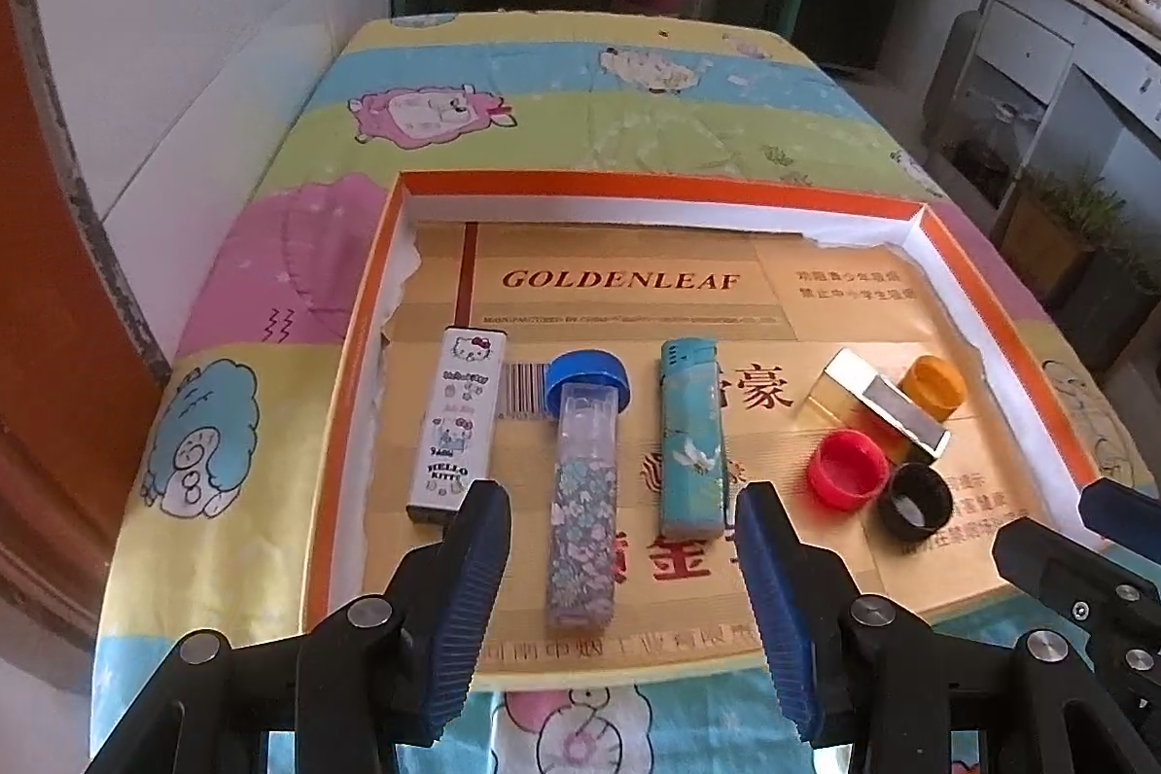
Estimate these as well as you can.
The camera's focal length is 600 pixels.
From the image, the width of the teal lighter is estimated at 2 cm.
From the lens, the white Hello Kitty case is about 20 cm away.
Measured from the camera, the closer of the teal lighter and the blue-capped floral tube is the blue-capped floral tube.
The blue-capped floral tube at column 584, row 502 lies at a distance from the teal lighter at column 692, row 441 of about 5 cm.
